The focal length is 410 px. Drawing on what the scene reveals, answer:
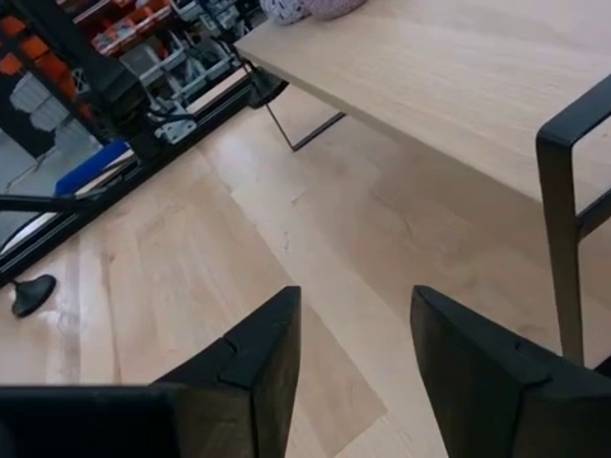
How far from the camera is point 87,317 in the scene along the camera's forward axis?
1.632 ft

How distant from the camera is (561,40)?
18.4cm

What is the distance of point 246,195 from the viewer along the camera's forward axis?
512mm

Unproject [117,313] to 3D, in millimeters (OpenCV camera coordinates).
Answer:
(-213, 96, 472)

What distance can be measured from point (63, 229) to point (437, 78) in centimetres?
66.1

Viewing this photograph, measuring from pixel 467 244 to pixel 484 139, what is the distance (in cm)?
16.4

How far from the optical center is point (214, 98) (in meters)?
0.762

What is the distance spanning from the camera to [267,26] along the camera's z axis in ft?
1.388

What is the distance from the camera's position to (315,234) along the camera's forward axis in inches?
15.90

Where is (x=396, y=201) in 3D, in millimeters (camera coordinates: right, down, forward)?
(85, -25, 381)

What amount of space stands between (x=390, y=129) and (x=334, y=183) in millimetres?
238

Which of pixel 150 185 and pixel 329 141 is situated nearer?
pixel 329 141

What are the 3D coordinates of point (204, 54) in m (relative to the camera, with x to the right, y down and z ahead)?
(-0.570, -0.988, 2.337)

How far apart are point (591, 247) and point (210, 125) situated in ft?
1.927

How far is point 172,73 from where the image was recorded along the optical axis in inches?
90.48

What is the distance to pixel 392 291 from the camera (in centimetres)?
31.6

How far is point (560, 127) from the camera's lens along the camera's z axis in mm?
106

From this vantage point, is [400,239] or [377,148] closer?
[400,239]

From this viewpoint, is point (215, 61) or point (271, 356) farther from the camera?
point (215, 61)

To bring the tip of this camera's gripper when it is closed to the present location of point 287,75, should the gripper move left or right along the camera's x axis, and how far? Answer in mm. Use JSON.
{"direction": "left", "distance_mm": 28}

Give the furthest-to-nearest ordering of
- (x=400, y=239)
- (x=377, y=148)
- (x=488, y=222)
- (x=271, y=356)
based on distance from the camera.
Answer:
(x=377, y=148) → (x=400, y=239) → (x=488, y=222) → (x=271, y=356)

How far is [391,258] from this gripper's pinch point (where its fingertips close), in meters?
0.237

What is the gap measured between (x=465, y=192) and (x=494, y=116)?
0.187 m

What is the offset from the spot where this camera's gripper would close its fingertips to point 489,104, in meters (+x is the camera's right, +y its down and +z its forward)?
(0.067, -0.074, 0.069)

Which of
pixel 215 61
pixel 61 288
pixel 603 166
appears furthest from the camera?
pixel 215 61

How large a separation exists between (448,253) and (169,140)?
537 millimetres

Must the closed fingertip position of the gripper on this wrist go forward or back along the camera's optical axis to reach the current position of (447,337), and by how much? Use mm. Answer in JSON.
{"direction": "back", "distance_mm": 28}
